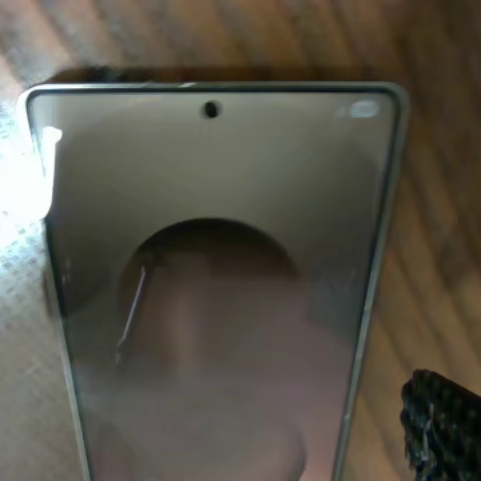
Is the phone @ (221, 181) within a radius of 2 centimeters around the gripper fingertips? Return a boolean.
False
